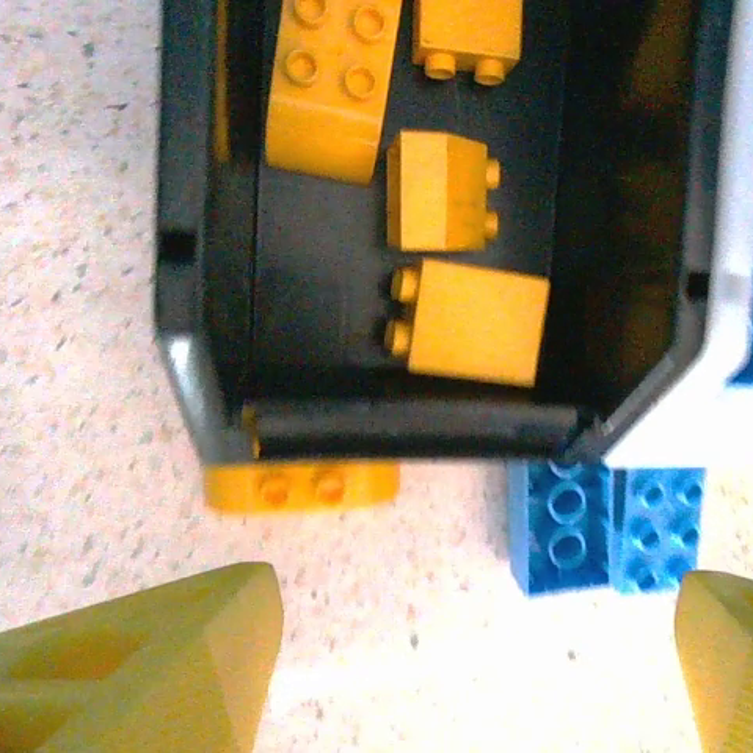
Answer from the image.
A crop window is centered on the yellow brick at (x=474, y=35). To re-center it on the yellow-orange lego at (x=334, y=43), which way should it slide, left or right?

Left

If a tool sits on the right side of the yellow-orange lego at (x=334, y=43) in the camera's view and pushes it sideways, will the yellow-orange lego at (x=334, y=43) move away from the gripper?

Yes

